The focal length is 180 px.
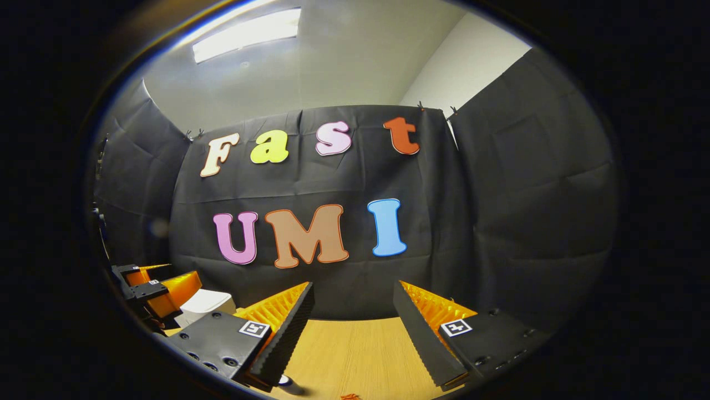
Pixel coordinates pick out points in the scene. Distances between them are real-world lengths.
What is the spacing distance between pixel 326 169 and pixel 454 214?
2.179 feet

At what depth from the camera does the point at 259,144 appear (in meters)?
0.875

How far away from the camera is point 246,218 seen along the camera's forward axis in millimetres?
821

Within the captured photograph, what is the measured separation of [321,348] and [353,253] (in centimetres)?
48.4

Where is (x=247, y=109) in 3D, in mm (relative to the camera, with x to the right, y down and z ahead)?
(-1399, -1691, 1805)

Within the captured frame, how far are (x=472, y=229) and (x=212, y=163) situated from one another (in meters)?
1.506

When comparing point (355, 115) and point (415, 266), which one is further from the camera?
point (355, 115)

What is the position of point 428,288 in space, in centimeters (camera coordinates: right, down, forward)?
(37.6, 37.8, 74.1)

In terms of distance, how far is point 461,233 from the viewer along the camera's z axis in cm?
76.6

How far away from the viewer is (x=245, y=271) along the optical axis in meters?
0.793

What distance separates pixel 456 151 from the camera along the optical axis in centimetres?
84.1

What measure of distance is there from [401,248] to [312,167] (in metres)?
0.607

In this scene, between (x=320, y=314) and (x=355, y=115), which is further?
(x=355, y=115)

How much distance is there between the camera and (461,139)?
0.816m

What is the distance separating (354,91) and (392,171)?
173.1 centimetres

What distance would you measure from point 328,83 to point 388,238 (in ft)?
6.761

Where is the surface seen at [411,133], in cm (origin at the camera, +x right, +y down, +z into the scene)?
(35.6, -53.4, 88.8)

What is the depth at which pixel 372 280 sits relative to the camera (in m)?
0.768

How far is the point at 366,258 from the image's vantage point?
2.585 ft

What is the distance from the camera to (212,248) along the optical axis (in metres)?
0.792
